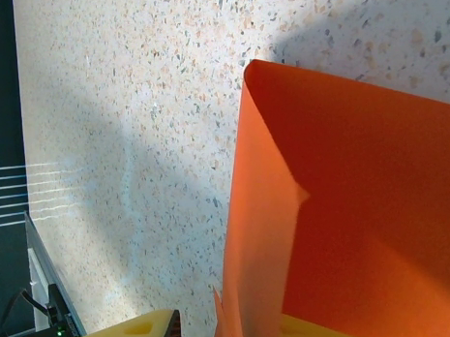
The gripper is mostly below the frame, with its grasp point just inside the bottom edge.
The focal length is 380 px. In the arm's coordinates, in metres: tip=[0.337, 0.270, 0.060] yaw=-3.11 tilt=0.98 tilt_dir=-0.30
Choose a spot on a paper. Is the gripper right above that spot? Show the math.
Paper: pixel (381, 242)
Going straight down, the gripper lands at: (317, 287)
Offset right in the image: about 0.017 m
Offset up in the image: about 0.017 m
Image right, in the arm's axes = (cos(yaw), sin(yaw)) = (cos(-3.11), sin(-3.11)) = (-1.000, -0.032)
Image up, in the arm's axes = (-sin(yaw), cos(yaw)) = (0.032, -1.000)
Move = offset right * image right + offset up * image up = 0.017 * (-1.000, -0.032) + 0.017 * (0.032, -1.000) = (-0.016, -0.018) m
Target = tip + move = (0.337, 0.270) + (-0.016, -0.018) = (0.321, 0.252) m
Length of the move = sqrt((-0.016)^2 + (-0.018)^2) = 0.024 m
Lined up (within 0.02 m)? 0.024 >= 0.02, so no
